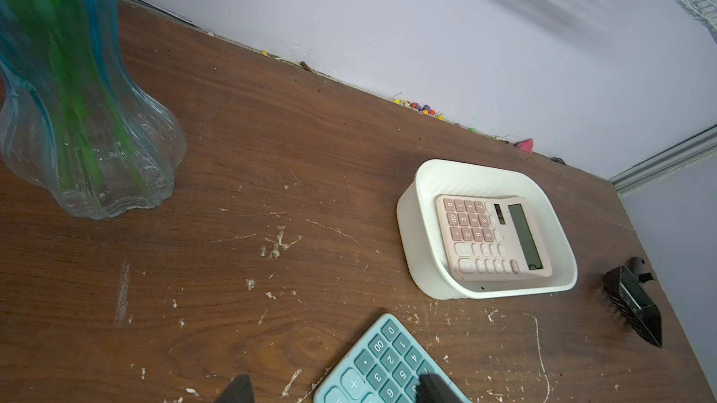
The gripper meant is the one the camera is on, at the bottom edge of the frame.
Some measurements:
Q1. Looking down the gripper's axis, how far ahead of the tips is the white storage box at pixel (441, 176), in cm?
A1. The white storage box at pixel (441, 176): 29.0 centimetres.

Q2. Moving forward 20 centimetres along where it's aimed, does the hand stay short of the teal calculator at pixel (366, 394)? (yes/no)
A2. no

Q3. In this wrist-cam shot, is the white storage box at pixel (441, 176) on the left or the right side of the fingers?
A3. Right!

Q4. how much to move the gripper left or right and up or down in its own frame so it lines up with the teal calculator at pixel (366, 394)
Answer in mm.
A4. It's 31 millimetres right and 148 millimetres down in the gripper's frame.

